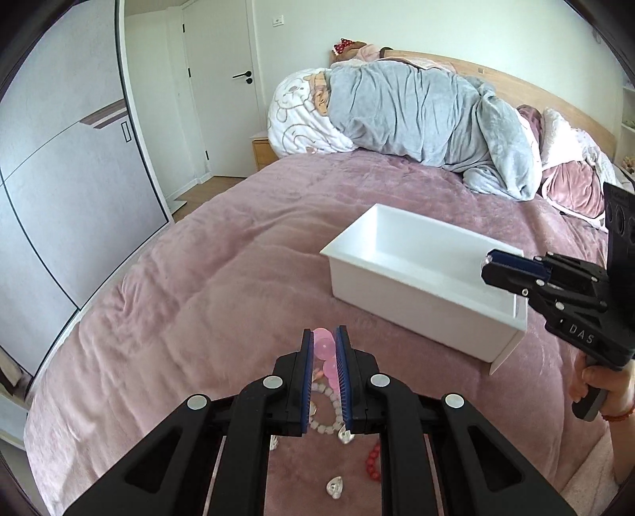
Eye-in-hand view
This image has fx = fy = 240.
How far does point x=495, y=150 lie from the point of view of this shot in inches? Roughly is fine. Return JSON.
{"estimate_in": 22}
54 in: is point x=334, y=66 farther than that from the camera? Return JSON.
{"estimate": false}
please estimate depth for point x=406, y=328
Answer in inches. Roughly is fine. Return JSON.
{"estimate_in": 13}
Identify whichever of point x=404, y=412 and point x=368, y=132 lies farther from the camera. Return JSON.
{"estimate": "point x=368, y=132"}
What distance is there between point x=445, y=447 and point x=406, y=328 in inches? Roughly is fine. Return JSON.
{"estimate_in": 12}
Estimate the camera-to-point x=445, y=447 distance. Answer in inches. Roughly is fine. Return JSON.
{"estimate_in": 2}
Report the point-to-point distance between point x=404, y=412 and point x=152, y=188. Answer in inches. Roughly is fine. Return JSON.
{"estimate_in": 71}
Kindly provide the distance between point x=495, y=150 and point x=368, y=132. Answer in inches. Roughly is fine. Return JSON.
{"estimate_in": 18}
